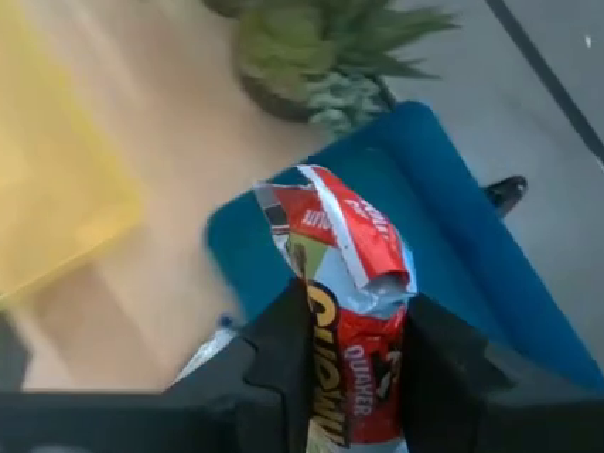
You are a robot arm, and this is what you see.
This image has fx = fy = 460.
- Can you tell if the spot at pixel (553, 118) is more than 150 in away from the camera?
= no
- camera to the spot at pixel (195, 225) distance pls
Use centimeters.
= 34.0
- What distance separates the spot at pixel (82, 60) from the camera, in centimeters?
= 33.3
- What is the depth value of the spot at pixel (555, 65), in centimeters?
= 183.1
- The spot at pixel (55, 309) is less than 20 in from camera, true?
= yes
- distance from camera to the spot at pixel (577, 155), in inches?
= 69.2
